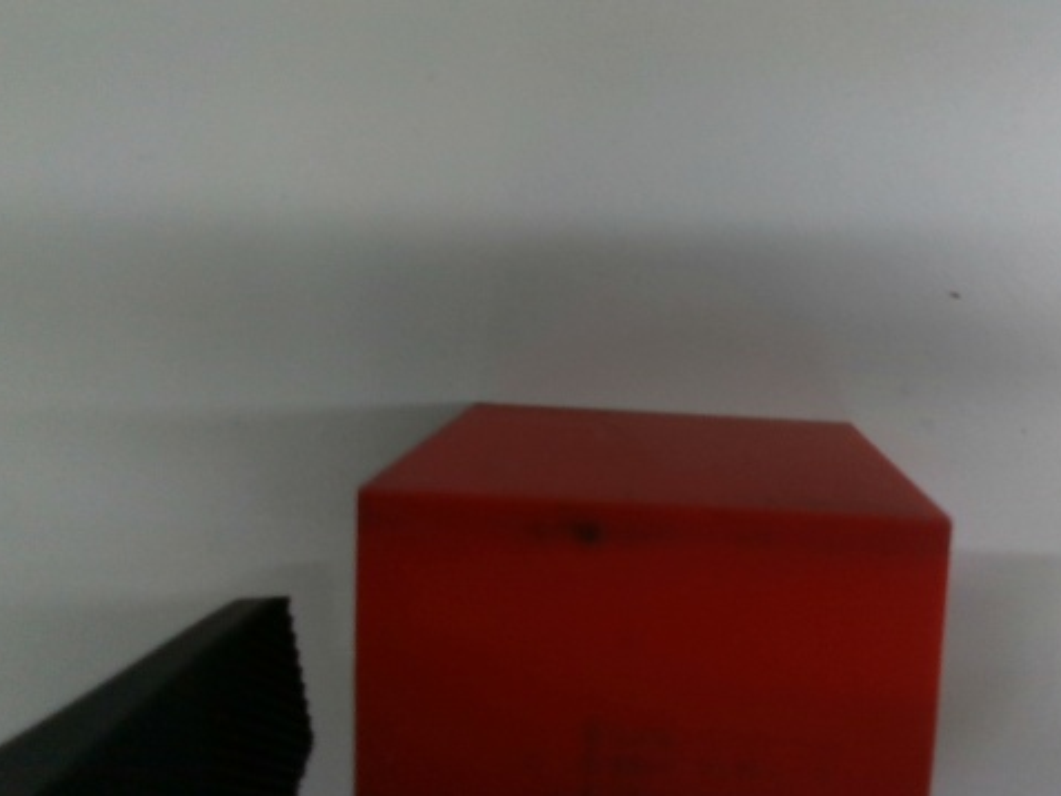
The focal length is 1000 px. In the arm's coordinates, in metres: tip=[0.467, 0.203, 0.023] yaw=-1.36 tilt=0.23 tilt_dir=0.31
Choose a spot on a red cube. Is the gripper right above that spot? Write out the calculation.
Red cube: at (648, 594)
Going straight down, the gripper lands at: (721, 666)
Offset right in the image ≈ -0.008 m
Offset up in the image ≈ 0.016 m
Image right, in the arm's axes = (cos(yaw), sin(yaw)) = (cos(-1.36), sin(-1.36)) = (0.209, -0.978)
Image up, in the arm's axes = (-sin(yaw), cos(yaw)) = (0.978, 0.209)
Move = offset right × image right + offset up × image up = -0.008 × (0.209, -0.978) + 0.016 × (0.978, 0.209) = (0.014, 0.011) m
Target = tip + move = (0.467, 0.203) + (0.014, 0.011) = (0.481, 0.214) m
Distance to move = √(0.014² + 0.011²) = 0.018 m
Lined up (within 0.02 m)? 0.018 < 0.02, so yes
